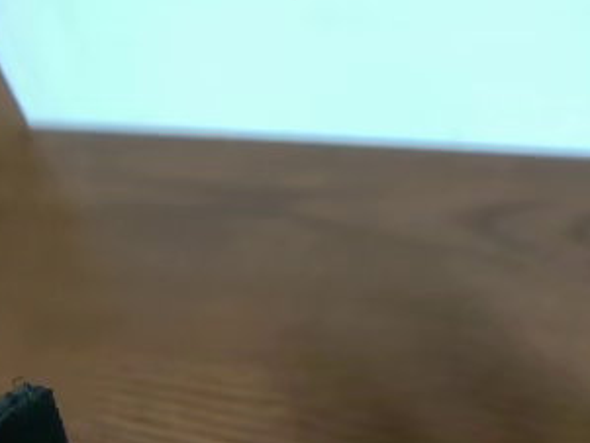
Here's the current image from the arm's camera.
(1) Check which of the spot at pixel (210, 367) and the spot at pixel (79, 271) is farther from the camera.
Solution: the spot at pixel (79, 271)
(2) Camera distance of the spot at pixel (140, 51)?
Solution: 64.6 centimetres
(3) depth of the spot at pixel (379, 349)
Solution: 46.4 centimetres
(4) Is it more than 100 centimetres from the camera to the spot at pixel (336, 59)? (yes/no)
Solution: no
(5) Tell me the distance between the camera and the spot at pixel (293, 20).
Solution: 57.0 centimetres
(6) From the camera, how far is the spot at pixel (171, 200)?
Solution: 62.6 centimetres
(7) Judging from the image, how far is the spot at pixel (79, 271) from the spot at pixel (336, 59)?
Solution: 29.6 centimetres
